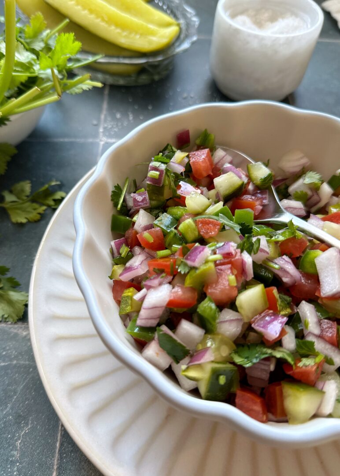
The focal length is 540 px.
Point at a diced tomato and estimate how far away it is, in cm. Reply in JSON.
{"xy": [304, 372], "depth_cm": 17.9}
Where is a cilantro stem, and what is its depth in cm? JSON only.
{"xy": [38, 103], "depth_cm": 26.4}
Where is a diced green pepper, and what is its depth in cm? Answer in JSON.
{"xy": [208, 314], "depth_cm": 18.1}
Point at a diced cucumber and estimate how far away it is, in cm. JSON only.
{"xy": [300, 401], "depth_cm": 17.4}
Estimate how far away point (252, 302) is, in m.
0.185
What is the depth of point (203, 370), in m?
0.177
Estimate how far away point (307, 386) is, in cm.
18.0
